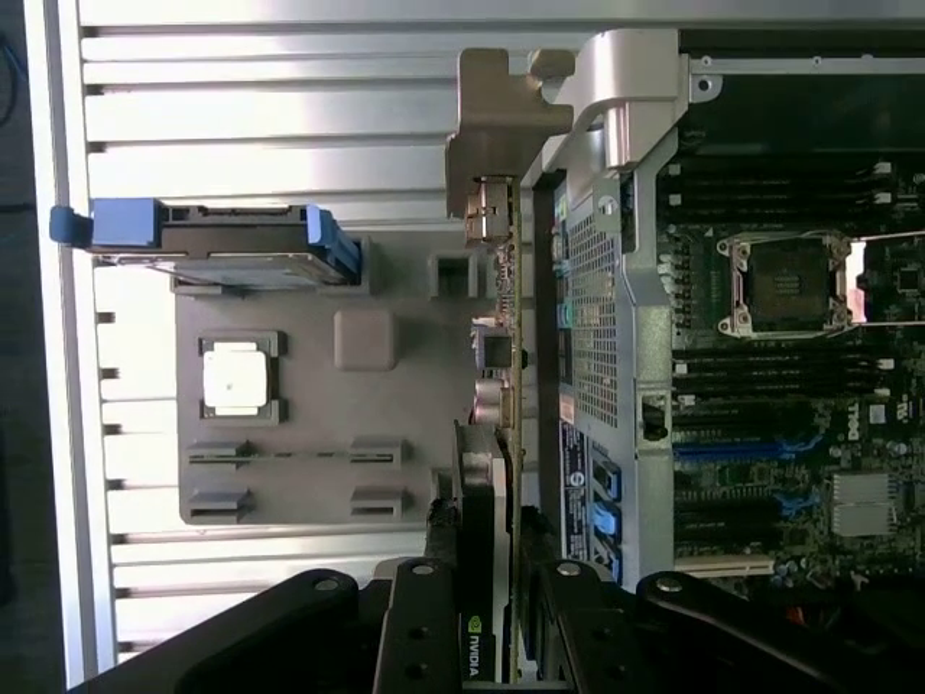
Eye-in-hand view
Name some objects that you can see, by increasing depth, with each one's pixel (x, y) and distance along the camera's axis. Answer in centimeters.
1. open metal computer chassis: [629, 91], 24.4 cm
2. open metal computer chassis: [129, 568], 41.2 cm

